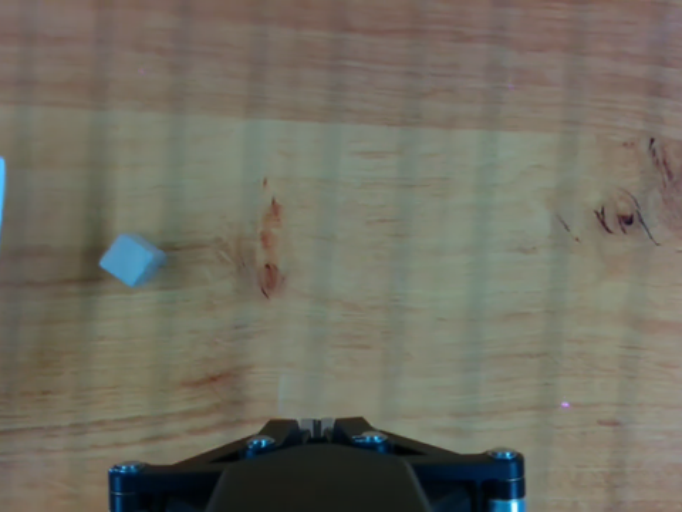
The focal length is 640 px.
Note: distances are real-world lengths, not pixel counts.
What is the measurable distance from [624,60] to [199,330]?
255mm

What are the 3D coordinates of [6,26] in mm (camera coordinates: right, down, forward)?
(-172, -118, 327)

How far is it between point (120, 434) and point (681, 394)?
11.43 inches

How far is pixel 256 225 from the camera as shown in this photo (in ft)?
1.085

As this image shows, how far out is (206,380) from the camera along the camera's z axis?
332 millimetres

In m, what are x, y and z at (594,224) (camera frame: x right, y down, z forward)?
(0.129, -0.016, 0.331)

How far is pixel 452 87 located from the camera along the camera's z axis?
0.329m

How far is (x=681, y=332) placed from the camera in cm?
33.3

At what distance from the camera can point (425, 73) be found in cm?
32.9

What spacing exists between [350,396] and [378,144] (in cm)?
13.1

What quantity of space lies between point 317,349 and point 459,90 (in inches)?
5.93

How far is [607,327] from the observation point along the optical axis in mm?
332

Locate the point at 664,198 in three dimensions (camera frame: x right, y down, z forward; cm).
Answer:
(16.3, -2.9, 33.1)

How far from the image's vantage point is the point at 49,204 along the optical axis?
0.330 m

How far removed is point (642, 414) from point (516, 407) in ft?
0.210

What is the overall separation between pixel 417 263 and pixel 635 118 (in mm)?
131

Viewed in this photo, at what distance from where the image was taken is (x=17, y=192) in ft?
1.081

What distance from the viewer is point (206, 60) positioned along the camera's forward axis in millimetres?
328
